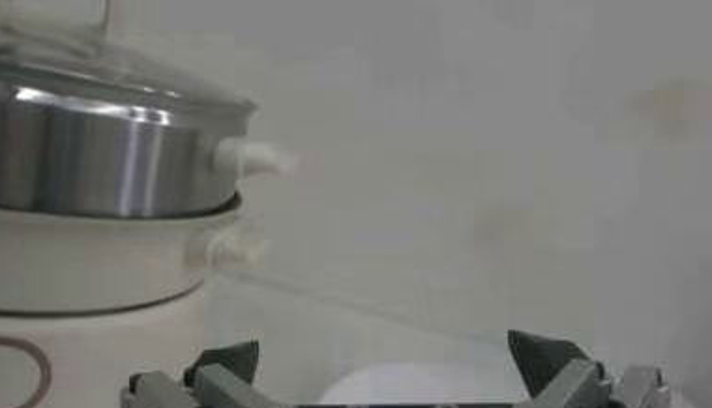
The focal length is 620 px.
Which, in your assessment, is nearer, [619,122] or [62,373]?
[62,373]

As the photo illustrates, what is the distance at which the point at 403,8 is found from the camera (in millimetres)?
701

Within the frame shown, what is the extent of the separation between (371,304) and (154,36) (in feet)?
1.338

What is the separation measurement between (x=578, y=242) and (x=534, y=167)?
10.3 centimetres

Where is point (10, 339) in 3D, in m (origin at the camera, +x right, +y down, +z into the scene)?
(-0.189, 0.074, 0.335)

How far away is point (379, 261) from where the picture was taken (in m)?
0.740

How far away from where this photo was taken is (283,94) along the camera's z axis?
722 mm

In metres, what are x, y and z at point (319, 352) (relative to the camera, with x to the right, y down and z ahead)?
(-0.035, 0.144, 0.597)

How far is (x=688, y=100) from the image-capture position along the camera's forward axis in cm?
69.1

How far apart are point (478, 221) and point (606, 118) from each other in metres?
0.185

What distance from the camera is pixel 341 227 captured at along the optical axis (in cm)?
73.7

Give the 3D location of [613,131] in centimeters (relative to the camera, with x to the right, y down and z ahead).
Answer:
(29.4, -8.2, 70.1)

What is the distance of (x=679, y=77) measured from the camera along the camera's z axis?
68.8cm

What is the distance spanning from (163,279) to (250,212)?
13.82 inches

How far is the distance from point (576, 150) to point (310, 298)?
355mm

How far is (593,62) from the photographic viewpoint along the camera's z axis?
2.270ft

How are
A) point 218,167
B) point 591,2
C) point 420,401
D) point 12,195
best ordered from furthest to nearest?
point 591,2 → point 420,401 → point 218,167 → point 12,195

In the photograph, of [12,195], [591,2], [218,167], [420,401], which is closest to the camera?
[12,195]

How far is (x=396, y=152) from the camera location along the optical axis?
2.367 feet

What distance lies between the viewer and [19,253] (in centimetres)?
33.5

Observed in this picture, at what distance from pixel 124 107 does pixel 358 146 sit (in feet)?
1.307

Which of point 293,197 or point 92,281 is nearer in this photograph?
point 92,281

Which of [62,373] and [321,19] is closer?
[62,373]
